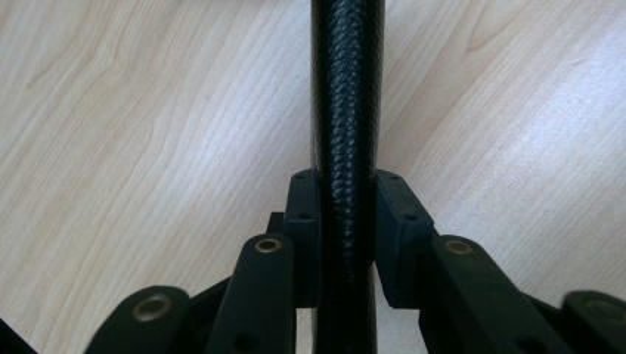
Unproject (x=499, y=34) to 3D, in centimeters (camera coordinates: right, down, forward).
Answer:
(9.5, -7.2, 16.0)

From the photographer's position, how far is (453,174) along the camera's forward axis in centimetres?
16.7

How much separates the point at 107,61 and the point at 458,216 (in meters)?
0.23

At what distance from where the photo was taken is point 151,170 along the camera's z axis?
0.20 metres

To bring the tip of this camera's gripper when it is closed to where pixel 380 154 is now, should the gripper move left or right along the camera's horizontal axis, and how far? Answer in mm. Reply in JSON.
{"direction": "right", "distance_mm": 27}

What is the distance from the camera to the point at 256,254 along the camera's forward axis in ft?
0.23

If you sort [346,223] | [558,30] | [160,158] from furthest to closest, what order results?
[160,158] → [558,30] → [346,223]

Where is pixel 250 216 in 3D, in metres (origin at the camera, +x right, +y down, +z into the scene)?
(-0.036, 0.024, 0.190)

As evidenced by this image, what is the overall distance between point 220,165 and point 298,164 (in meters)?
0.05

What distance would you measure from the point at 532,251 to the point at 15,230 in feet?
1.07

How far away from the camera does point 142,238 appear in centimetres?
20.4

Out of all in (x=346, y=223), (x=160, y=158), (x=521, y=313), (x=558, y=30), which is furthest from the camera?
(x=160, y=158)

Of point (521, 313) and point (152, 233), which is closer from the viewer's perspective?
point (521, 313)

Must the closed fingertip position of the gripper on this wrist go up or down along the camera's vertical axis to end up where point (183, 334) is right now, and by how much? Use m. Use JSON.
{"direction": "down", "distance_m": 0.020}

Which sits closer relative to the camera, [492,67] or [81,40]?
[492,67]

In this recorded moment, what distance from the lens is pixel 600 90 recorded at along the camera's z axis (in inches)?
6.03

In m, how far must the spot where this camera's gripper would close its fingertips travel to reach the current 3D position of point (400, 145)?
0.07

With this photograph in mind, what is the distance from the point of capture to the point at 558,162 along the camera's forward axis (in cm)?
15.8

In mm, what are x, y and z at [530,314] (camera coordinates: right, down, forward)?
(36, 22, 51)

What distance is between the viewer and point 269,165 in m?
0.19

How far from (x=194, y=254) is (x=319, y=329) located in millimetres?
128

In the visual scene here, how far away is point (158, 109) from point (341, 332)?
0.17m

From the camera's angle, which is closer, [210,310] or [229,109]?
[210,310]

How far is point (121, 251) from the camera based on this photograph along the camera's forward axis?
0.21 m

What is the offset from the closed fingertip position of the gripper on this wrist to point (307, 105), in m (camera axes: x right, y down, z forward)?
(-0.013, -0.047, 0.068)

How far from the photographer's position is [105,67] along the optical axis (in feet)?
0.67

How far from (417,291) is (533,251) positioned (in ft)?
0.40
